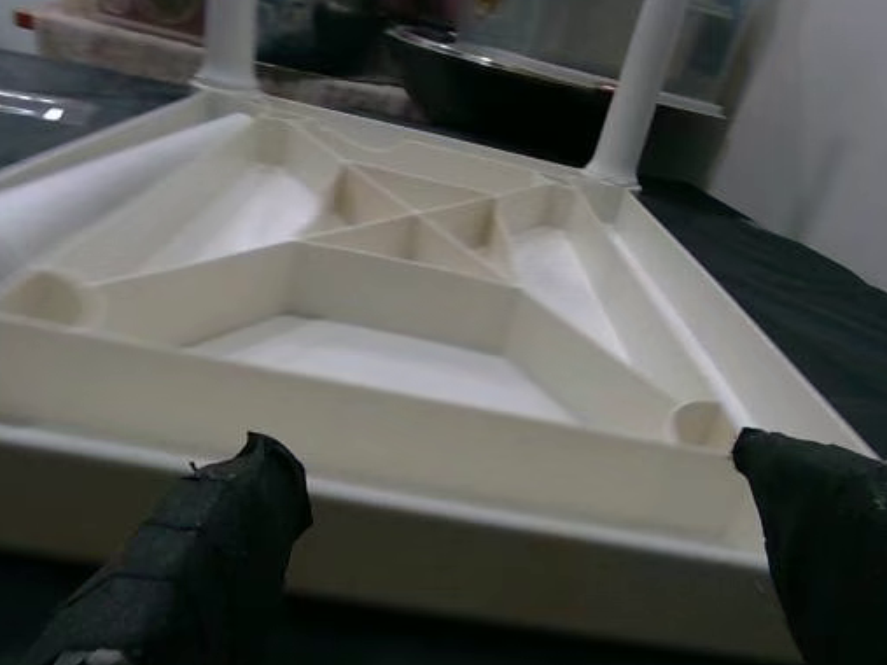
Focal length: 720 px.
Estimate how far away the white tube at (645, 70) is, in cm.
55.3
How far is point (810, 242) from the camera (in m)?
0.735
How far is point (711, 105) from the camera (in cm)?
82.8
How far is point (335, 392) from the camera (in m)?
0.164
